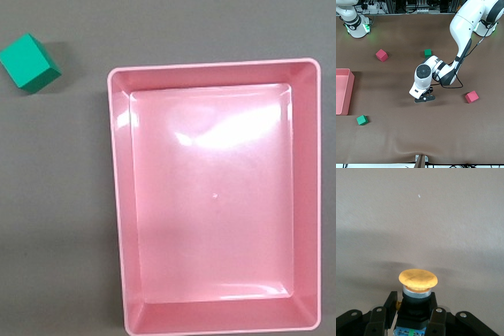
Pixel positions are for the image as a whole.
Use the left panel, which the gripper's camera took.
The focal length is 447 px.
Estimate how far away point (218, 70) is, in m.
0.525
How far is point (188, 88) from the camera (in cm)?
59.9
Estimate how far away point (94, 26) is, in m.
0.590
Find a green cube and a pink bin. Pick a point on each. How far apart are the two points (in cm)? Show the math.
Green cube: pixel (29, 63), depth ~ 55.2 cm
Pink bin: pixel (123, 209), depth ~ 55.3 cm
Offset across the image ~ 21.6 cm
Depth offset = 55.3 - 55.2 = 0.1 cm
Straight-line distance = sqrt(offset across the image**2 + depth offset**2) = sqrt(21.6**2 + 0.1**2) = 21.6 cm
